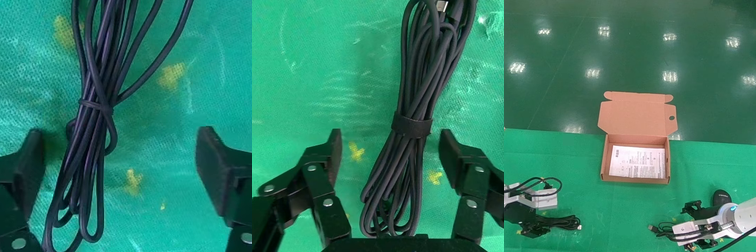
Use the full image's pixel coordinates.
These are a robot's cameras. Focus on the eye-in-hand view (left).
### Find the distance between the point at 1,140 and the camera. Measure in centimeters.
14.8 centimeters

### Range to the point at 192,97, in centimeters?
17.7 centimeters

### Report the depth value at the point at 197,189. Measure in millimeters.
198 millimeters

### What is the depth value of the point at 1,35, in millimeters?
135 millimeters

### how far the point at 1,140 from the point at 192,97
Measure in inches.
3.7 inches

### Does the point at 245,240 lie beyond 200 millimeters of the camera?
no

